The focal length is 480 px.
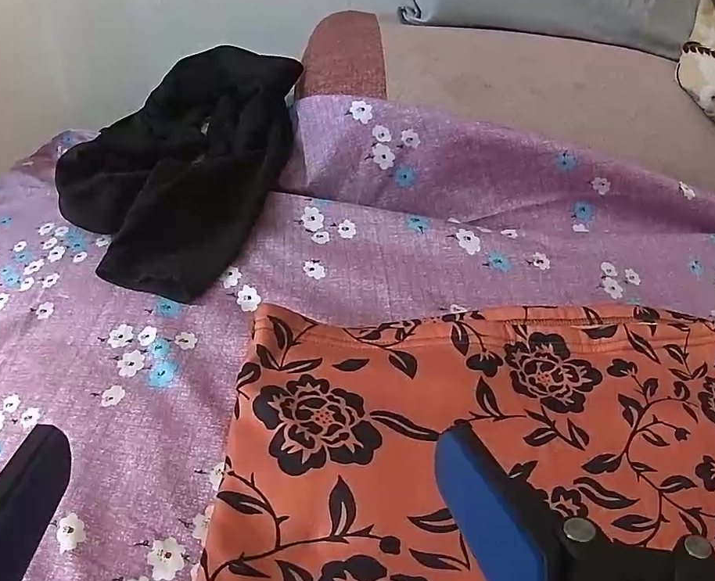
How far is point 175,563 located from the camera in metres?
0.221

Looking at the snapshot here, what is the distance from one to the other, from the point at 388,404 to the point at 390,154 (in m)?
0.285

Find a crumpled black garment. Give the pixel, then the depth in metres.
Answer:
(181, 182), 0.435 metres

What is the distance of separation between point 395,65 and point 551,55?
0.199 m

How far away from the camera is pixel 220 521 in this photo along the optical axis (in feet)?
0.726

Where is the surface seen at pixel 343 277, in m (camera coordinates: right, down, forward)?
(-0.012, -0.012, 0.430)

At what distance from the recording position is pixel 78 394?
315mm

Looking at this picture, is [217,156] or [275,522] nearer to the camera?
[275,522]

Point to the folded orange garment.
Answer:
(510, 464)

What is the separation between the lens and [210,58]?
54.7 centimetres

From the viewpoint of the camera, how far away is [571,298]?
41.4cm

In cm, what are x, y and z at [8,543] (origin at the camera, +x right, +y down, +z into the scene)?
(-6.0, 4.7, 6.1)

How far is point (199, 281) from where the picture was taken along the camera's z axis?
414mm

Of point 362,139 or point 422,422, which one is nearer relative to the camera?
point 422,422

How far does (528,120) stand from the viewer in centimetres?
46.6

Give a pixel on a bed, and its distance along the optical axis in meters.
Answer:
[64,354], 0.348 meters

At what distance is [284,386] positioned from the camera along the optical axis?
0.302 metres

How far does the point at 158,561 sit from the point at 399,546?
0.437ft

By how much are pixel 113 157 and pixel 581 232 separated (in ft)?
1.651

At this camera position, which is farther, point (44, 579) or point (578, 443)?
point (578, 443)
